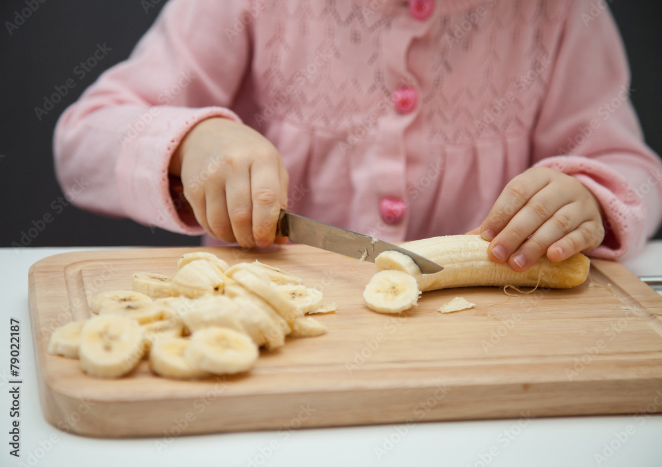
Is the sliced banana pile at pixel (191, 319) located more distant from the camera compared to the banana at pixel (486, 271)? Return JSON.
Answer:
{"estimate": false}
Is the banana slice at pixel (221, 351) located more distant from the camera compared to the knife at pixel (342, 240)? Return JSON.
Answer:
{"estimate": false}
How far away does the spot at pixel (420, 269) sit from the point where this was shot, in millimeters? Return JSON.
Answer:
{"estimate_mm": 470}
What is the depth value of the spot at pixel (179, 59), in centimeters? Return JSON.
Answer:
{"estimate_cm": 58.0}
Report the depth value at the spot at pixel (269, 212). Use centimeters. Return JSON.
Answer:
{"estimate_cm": 49.6}
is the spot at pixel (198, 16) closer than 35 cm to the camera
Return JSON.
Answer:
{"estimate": false}
